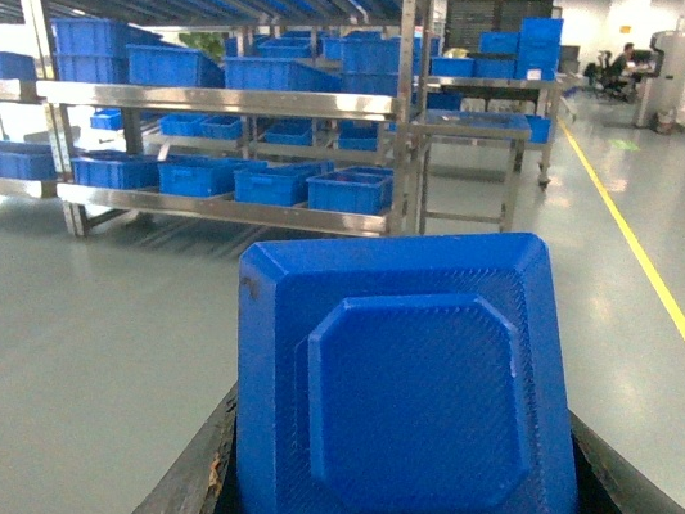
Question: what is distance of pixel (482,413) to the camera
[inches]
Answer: about 2.6in

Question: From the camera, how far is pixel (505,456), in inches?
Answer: about 2.6in

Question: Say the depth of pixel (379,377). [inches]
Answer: about 2.6in

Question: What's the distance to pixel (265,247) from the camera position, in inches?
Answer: about 3.2in

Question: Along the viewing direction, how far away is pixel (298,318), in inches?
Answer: about 2.7in

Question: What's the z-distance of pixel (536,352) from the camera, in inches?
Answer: about 2.6in

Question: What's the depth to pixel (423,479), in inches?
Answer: about 2.6in

